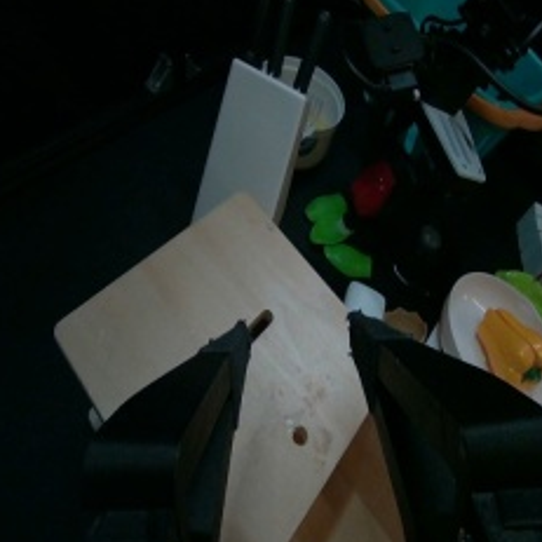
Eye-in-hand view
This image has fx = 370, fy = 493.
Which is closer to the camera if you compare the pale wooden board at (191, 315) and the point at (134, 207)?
the pale wooden board at (191, 315)

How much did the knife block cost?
The photo can't tell us that.

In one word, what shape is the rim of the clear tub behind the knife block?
Round

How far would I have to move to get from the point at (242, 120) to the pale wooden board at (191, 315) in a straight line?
6.5 inches

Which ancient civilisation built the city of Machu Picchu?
The Inca built Machu Picchu.

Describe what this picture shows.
A dim view from above shows a gripper's two dark fingers over a pale wooden board, with a knife block, a white bowl and some colourful toy-like food around it.

